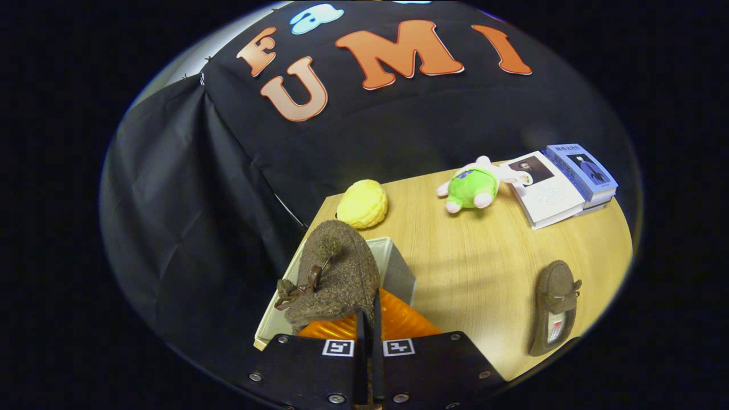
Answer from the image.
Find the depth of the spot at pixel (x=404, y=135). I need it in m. 0.595 m.
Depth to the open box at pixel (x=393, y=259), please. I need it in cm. 25.8 cm.
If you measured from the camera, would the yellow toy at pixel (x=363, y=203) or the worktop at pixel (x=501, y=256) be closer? The worktop.
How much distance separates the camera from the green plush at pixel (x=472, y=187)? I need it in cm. 36.8 cm.
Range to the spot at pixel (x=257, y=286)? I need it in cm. 72.9 cm.
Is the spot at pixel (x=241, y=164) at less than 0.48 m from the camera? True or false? False.
